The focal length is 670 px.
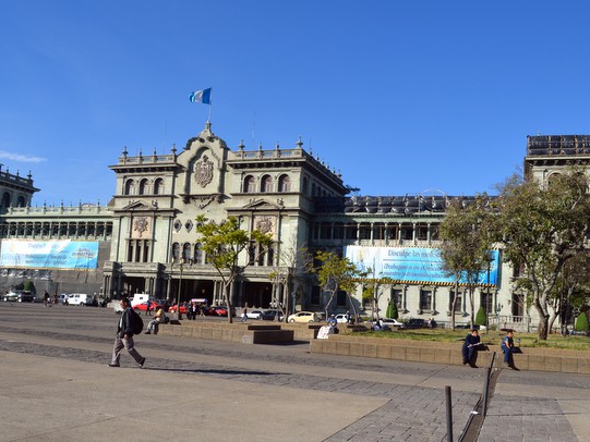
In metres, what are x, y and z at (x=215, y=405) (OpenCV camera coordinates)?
(-1.30, 3.02, 10.90)

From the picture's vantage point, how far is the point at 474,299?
73.2 meters

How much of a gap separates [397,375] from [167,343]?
10113 mm

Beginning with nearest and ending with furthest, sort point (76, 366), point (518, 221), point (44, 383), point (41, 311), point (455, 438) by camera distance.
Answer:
1. point (455, 438)
2. point (44, 383)
3. point (76, 366)
4. point (518, 221)
5. point (41, 311)

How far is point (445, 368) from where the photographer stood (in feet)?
71.8

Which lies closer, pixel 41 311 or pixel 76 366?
pixel 76 366

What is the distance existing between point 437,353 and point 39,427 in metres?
17.6

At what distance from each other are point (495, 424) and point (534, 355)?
516 inches

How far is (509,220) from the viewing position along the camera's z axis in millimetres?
34248

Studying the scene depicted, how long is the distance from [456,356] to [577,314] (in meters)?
44.6

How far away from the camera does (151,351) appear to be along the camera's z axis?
21.1m

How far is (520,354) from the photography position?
23225 mm

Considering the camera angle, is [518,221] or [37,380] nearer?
[37,380]

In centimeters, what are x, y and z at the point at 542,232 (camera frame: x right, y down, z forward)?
(1228, 57, 3364)

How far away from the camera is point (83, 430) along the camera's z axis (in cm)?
842

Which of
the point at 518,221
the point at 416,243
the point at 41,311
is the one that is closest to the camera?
the point at 518,221

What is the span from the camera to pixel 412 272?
2901 inches

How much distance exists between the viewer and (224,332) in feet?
94.6

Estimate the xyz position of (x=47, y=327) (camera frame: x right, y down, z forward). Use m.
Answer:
(-11.18, 4.80, 29.81)

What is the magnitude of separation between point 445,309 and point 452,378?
185ft

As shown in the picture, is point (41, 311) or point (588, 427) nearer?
point (588, 427)

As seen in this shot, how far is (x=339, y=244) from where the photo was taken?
79297mm

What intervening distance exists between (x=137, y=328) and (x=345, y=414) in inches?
240
